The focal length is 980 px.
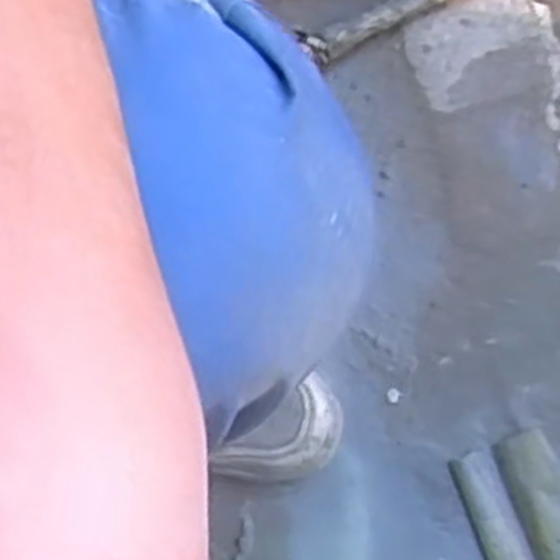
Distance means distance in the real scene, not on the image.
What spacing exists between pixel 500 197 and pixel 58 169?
63.5 centimetres

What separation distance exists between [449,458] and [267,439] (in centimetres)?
14.3

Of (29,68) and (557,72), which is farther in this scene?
(557,72)

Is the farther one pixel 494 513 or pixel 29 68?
pixel 494 513

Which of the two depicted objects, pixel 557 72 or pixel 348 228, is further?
pixel 557 72

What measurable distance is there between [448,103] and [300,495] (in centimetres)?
32.9

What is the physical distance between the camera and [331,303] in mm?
287

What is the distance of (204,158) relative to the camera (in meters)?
0.247

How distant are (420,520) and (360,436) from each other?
2.96 inches

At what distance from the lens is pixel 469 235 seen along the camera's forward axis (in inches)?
30.39

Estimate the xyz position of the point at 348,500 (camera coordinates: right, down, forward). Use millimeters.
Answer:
(51, 163, 722)

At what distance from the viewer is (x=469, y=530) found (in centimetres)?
71.1

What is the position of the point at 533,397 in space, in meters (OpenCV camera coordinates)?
(0.189, 0.088, 0.735)

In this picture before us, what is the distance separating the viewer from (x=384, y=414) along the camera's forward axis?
73.9 cm

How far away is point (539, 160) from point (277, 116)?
0.557 metres

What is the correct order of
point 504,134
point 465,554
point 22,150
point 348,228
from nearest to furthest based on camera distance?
point 22,150 < point 348,228 < point 465,554 < point 504,134

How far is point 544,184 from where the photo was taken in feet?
2.542

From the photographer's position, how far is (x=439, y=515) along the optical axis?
716 mm

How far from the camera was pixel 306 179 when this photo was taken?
26.8 cm

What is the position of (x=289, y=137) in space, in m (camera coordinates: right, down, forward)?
(0.002, -0.038, 0.265)

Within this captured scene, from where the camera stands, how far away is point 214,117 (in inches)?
9.87

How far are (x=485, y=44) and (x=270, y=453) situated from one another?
37.3cm

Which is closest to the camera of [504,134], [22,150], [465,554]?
[22,150]
